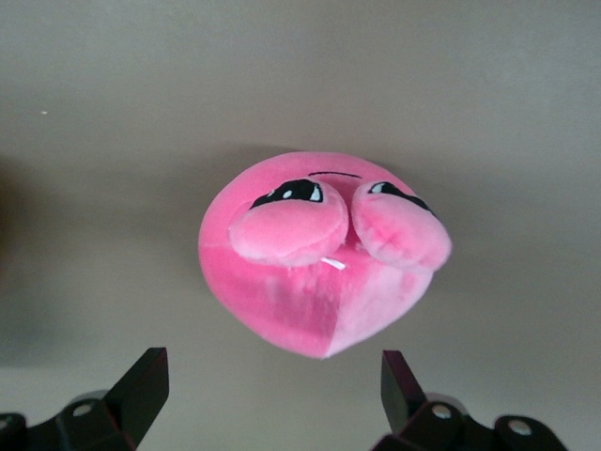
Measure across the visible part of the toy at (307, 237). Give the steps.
True size ≈ 14.9 cm
Edge pixels: (242, 172), (391, 321)
Size in the image = sqrt((391 - 242)^2 + (321 - 172)^2) = 211 px
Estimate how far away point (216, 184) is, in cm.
33.7
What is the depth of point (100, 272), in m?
0.370
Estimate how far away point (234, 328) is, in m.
0.397
